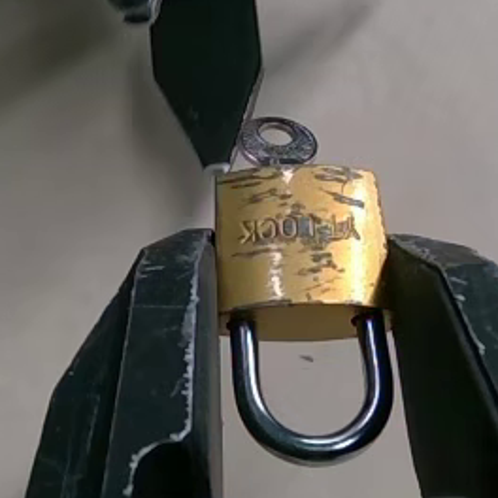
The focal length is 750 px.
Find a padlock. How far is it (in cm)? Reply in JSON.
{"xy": [300, 234], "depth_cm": 9.7}
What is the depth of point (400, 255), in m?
0.095
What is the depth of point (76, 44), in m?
0.200
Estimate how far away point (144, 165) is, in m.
0.197
